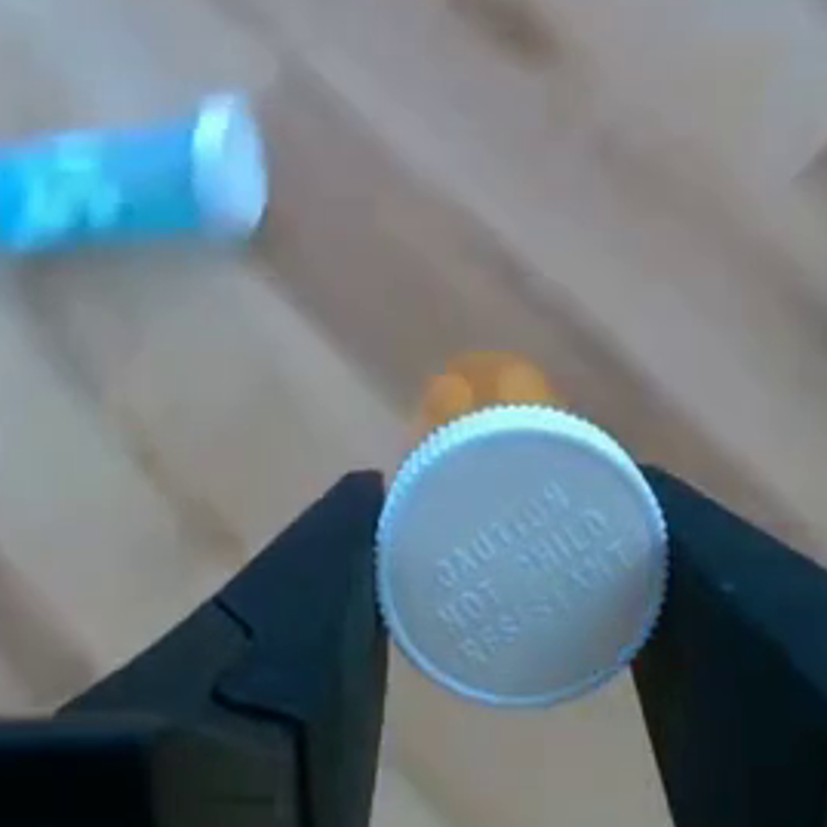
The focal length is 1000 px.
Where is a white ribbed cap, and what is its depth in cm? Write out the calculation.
Pixel: (521, 554)
Edges: (466, 695), (579, 416)
Size in the image = sqrt((579 - 466)**2 + (695 - 416)**2) = 301 px
Real size ~ 2.7 cm
Depth = focal length * real size / size in the image = 1000 * 2.7 / 301 = 9.0 cm
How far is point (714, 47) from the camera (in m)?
0.222
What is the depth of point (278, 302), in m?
0.229
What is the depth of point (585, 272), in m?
0.220
